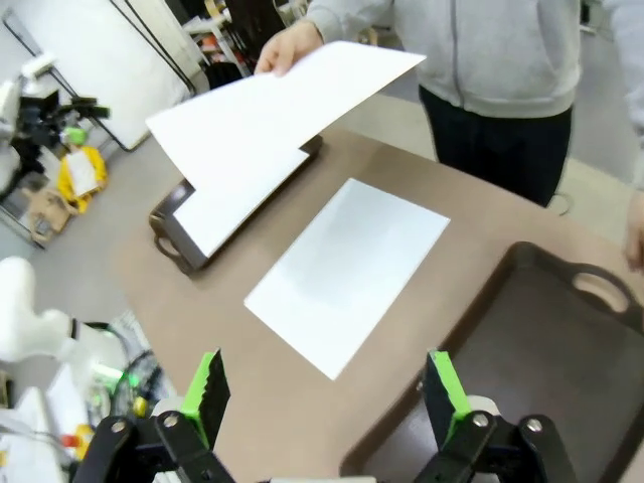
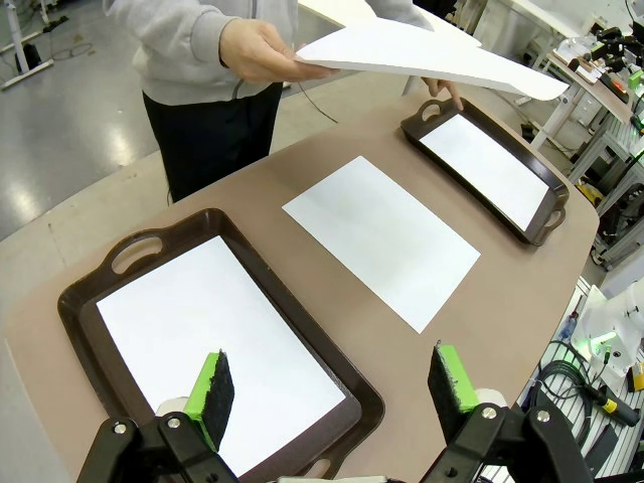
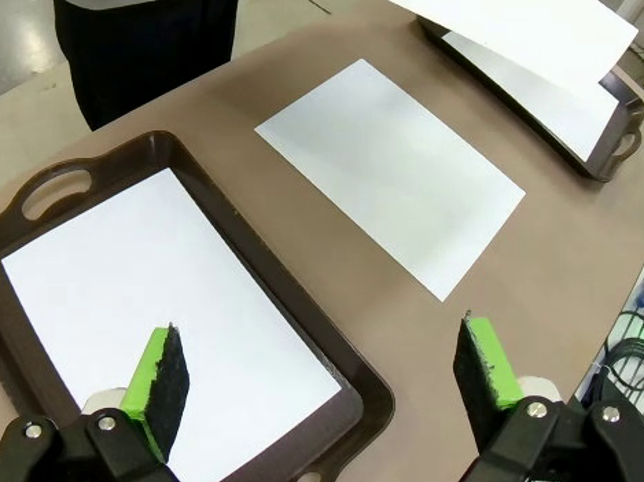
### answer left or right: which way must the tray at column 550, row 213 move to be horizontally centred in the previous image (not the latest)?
Left.

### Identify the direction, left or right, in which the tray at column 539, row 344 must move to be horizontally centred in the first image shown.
Left.

